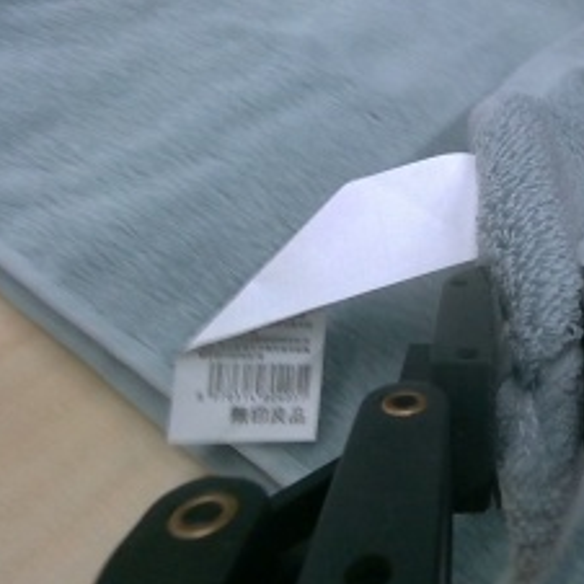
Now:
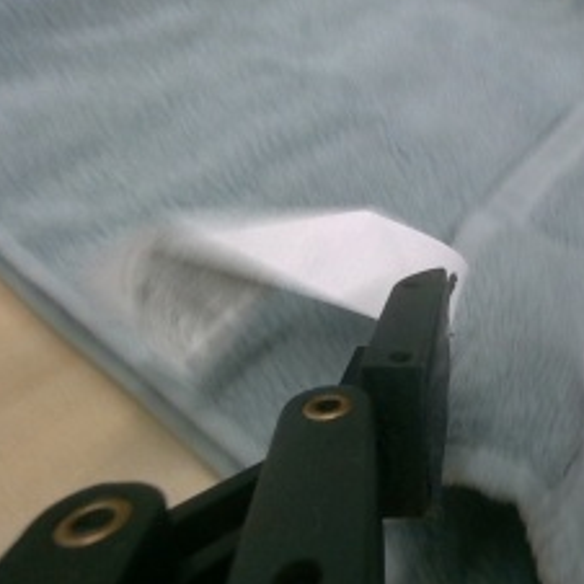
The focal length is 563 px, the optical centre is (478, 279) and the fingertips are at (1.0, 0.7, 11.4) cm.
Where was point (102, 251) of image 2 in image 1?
[55, 223]
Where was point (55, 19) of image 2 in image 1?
out of view
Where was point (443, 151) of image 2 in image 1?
[415, 109]
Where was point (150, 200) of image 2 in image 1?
[107, 170]
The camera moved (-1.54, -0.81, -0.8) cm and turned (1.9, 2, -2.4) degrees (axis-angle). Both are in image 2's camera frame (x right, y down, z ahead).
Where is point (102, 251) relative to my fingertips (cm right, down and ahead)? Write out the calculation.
Same point in image 1: (55, 223)
Lens distortion: small
With the camera's turn undone = (55, 223) rotated by (-1.9, -2, 2.4) degrees = (27, 222)
Shift in x = 27 - 102 = -75 px
Pixels from centre = 27 - 478 = -451 px
Depth = (focal length * move right - pixels from centre * move ahead) / shift = (563 * (-1.54) - (-451) * (-0.8)) / (-75) = (-867.02 - 360.8) / (-75) = -1227.82 / (-75) = 16.4 cm
Right of the camera = (x - centre x) * depth / focal length = (102 - 478) * 16.4 / 563 = -11.0 cm
Down from the camera = (y - centre y) * depth / focal length = (251 - 279) * 16.4 / 563 = -0.8 cm
Offset = (right, down, depth) - fingertips = (-11.0, -0.8, 16.4) - (1.0, 0.7, 11.4) = (-12.0, -1.5, 5.0) cm
Between the fingers? no
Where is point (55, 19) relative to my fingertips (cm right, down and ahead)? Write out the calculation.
Same point in image 1: out of view, so can't triangulate
Depth by eye ≈ 20.9 cm
Right of the camera ≈ -15.9 cm
Down from the camera ≈ -9.8 cm
Offset = (right, down, depth) - fingertips = (-15.9, -9.8, 20.9) - (1.0, 0.7, 11.4) = (-16.9, -10.5, 9.5) cm
Between the fingers? no
